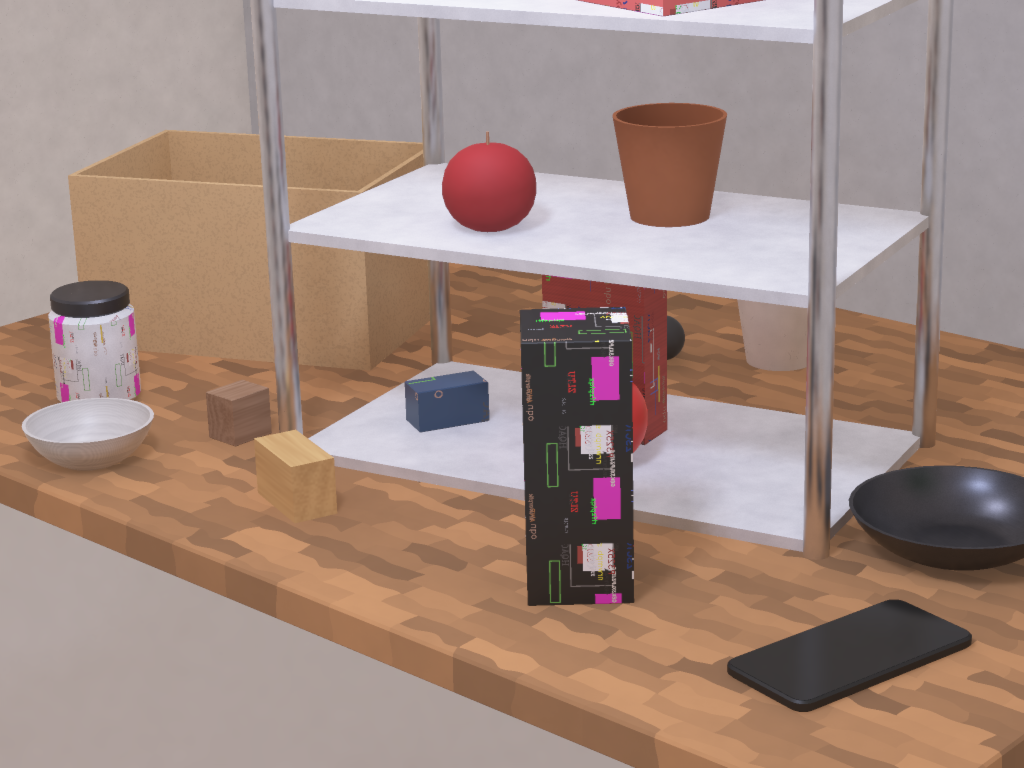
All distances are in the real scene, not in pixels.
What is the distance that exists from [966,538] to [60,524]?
715 millimetres

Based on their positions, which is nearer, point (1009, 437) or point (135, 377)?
point (1009, 437)

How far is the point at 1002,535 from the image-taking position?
62.17 inches

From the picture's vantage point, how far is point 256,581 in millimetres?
1559

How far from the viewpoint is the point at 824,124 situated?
1.450 m

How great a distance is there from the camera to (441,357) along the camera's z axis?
1967 millimetres

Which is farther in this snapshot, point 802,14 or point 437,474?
point 437,474

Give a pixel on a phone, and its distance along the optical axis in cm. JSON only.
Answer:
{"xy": [848, 654], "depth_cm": 139.5}

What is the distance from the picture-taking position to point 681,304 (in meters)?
2.152

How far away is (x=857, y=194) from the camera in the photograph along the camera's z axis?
13.660ft

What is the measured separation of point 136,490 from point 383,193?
328mm

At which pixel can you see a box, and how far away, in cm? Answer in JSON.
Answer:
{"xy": [447, 401], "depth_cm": 180.0}

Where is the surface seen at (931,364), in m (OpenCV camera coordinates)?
(0.341, -0.016, 1.737)

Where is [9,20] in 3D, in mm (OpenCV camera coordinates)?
(-1128, -816, 4792)

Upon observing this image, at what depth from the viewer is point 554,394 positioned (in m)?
1.443

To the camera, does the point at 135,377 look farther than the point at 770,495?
Yes

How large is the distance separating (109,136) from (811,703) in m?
3.974

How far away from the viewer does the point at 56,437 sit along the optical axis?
1.802 meters

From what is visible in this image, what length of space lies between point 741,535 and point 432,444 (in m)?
0.305
